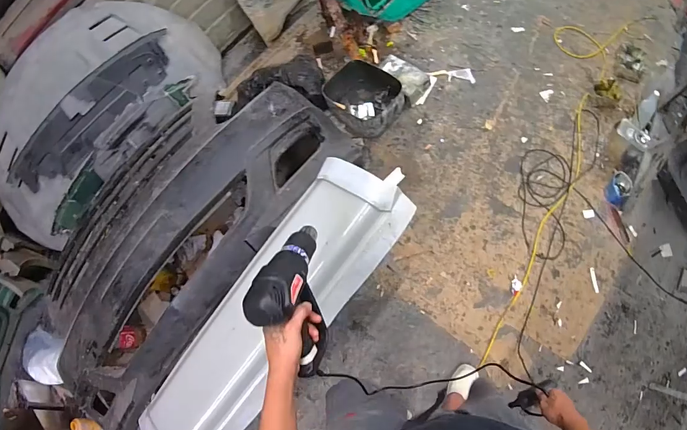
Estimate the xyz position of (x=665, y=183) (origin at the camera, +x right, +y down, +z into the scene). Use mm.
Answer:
(1477, -161, 1288)

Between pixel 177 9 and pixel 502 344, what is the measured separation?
7.941 feet

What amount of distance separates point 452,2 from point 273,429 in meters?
2.297

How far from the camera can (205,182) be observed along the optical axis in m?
1.276

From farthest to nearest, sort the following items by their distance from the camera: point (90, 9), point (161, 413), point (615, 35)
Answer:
point (615, 35) → point (90, 9) → point (161, 413)

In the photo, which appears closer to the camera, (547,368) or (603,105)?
(547,368)

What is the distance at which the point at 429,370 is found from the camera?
136.9cm

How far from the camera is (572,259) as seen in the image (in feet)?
4.530

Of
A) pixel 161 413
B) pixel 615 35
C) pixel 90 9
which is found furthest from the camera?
pixel 615 35

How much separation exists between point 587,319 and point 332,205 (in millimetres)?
1156

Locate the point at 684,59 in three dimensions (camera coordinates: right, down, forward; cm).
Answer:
(203.9, -98.6, 146.9)

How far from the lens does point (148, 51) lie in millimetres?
1652

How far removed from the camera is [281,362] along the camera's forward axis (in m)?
0.531

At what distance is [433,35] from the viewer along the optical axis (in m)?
1.895

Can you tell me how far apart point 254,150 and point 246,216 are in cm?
24.2

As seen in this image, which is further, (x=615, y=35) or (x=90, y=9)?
(x=615, y=35)

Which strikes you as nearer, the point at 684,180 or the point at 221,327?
the point at 221,327

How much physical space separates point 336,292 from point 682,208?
1632 mm

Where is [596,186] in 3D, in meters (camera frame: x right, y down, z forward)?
(1.133, -0.134, 1.438)

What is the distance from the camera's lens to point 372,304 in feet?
4.981

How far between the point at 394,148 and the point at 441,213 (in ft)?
1.220

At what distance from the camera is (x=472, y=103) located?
1.702 m

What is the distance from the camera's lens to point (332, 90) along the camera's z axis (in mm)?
1710
